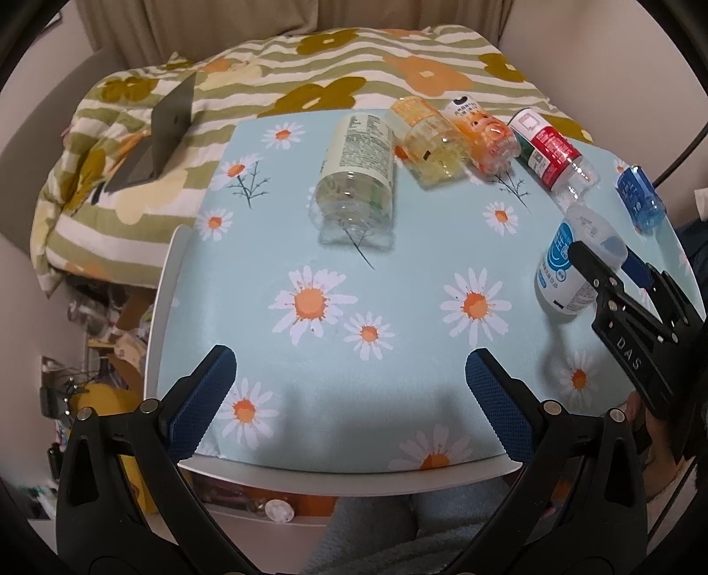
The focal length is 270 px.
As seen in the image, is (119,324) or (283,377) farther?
(119,324)

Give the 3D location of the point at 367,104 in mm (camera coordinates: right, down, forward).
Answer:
(39, -395, 559)

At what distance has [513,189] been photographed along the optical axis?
25.3 cm

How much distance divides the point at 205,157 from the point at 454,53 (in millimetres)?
997

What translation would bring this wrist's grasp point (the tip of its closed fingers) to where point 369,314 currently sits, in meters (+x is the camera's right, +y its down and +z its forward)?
(0.014, -0.002, 0.074)

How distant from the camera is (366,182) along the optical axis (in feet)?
0.62

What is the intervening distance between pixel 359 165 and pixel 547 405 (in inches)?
7.20

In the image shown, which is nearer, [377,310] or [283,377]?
[283,377]

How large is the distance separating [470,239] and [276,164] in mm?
215

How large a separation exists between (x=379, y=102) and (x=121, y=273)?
0.83m

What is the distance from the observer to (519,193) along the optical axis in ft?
0.82

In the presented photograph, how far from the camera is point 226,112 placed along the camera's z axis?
2.122 feet

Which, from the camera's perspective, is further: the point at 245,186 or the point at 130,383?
the point at 130,383

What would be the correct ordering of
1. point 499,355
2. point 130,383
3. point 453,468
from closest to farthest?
point 453,468
point 499,355
point 130,383

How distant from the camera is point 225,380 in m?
0.10

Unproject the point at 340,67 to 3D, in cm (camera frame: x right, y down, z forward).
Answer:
(-3.3, -62.3, 66.6)

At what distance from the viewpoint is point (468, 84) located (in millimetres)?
657

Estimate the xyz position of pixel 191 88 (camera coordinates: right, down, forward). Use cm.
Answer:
(-46.8, -53.7, 56.1)

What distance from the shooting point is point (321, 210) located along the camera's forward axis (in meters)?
0.21

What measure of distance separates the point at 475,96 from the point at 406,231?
70.4cm

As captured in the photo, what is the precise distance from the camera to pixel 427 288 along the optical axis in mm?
212

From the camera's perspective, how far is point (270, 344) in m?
0.20

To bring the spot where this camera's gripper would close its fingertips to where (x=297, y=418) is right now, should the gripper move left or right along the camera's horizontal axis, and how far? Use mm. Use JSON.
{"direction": "left", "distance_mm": 38}

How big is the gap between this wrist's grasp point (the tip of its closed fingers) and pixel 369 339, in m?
0.07

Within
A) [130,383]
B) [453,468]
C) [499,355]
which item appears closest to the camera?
[453,468]

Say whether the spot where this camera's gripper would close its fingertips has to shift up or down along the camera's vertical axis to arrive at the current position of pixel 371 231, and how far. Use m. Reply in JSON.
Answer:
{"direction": "up", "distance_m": 0.069}

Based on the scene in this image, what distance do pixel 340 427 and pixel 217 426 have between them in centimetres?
9.5
